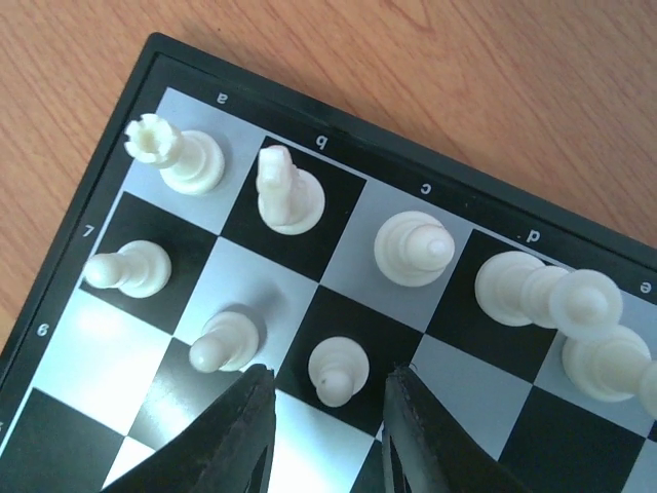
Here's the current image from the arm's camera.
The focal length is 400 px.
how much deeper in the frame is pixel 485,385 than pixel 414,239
The depth offset of pixel 485,385 relative to pixel 414,239 is 2.8cm.
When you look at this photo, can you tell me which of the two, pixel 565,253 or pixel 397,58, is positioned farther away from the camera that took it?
For pixel 565,253 versus pixel 397,58, the deeper object is pixel 397,58.
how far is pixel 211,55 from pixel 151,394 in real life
Measured in 3D, the distance from pixel 151,394 to pixel 211,55 is 9.9cm.
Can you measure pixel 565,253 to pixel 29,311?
Taking depth into account, pixel 565,253 and pixel 29,311 are 15.4cm apart.
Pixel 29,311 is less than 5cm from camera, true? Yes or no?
no
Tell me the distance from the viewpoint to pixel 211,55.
The distance from the camera to pixel 211,55 is 11.6cm.
